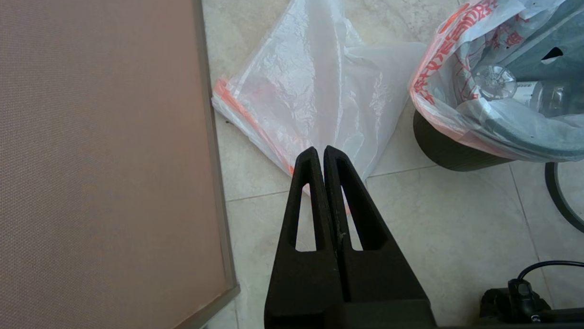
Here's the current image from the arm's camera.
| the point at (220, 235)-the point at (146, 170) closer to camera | point at (146, 170) |
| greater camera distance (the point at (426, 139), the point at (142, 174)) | point at (426, 139) |
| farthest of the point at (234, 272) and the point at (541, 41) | point at (234, 272) |
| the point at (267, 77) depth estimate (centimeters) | 67 |
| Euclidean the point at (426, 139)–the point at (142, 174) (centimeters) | 52 |
